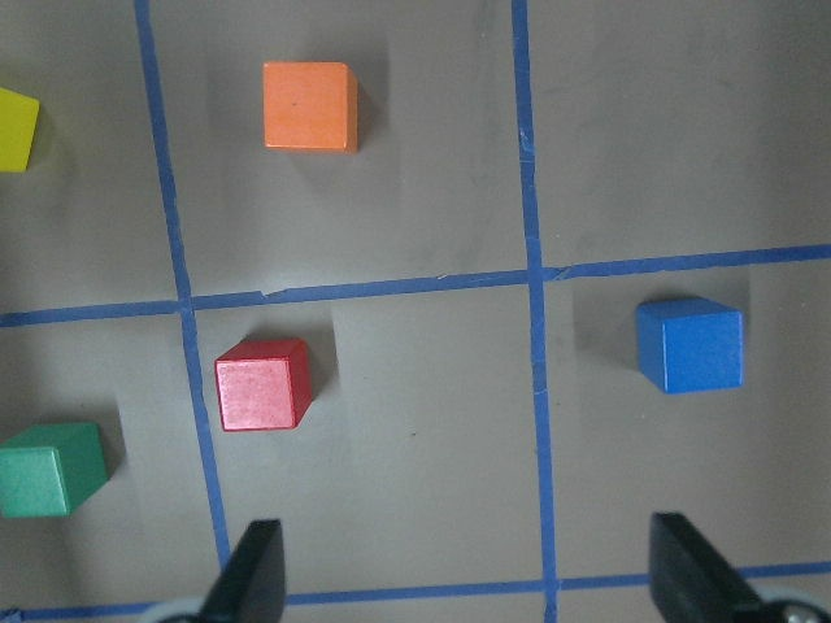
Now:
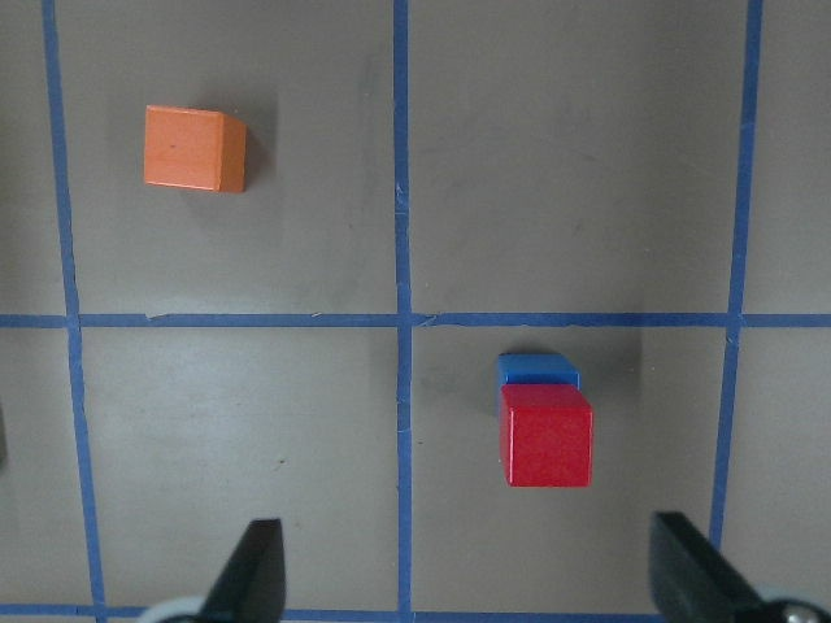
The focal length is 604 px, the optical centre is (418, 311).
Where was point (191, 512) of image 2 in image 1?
[321, 494]
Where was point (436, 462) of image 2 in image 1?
[576, 422]
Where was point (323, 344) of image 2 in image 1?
[451, 308]
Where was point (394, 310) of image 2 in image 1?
[523, 266]
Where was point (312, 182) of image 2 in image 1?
[430, 135]
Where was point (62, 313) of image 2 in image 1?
[174, 297]
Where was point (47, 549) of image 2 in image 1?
[173, 545]
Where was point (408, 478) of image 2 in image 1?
[546, 441]
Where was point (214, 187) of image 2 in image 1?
[342, 146]
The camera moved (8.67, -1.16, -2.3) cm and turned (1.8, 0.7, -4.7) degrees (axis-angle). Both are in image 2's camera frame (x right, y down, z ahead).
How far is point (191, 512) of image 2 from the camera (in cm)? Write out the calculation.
Same point in image 1: (321, 494)
Lens distortion: small
Without the rotation = (321, 494) rotated by (-1.8, -0.7, 4.7) degrees = (297, 506)
Shift in x = 297 - 191 = 106 px
Pixels from centre = 297 - 418 = -121 px
Depth = (focal length * move right - pixels from centre * move ahead) / shift = (604 * 8.67 - (-121) * (-2.3)) / 106 = (5236.68 - 278.3) / 106 = 4958.38 / 106 = 46.8 cm
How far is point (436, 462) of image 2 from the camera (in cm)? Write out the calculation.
Same point in image 1: (576, 422)
Lens distortion: small
Without the rotation = (576, 422) rotated by (-1.8, -0.7, 4.7) degrees = (559, 454)
Shift in x = 559 - 436 = 123 px
Pixels from centre = 559 - 418 = 141 px
Depth = (focal length * move right - pixels from centre * move ahead) / shift = (604 * 8.67 - 141 * (-2.3)) / 123 = (5236.68 - (-324.3)) / 123 = 5560.98 / 123 = 45.2 cm
